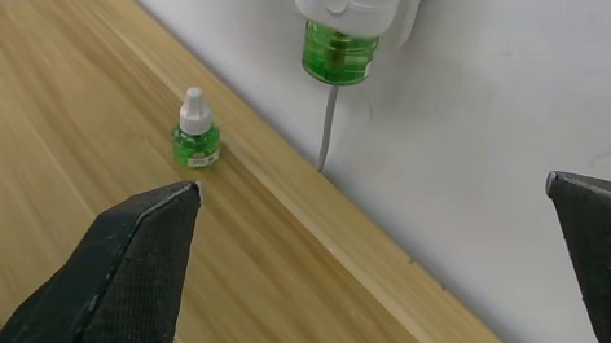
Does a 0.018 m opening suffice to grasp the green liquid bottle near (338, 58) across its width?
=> No.
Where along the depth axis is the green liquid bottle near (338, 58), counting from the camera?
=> 29.8 cm.
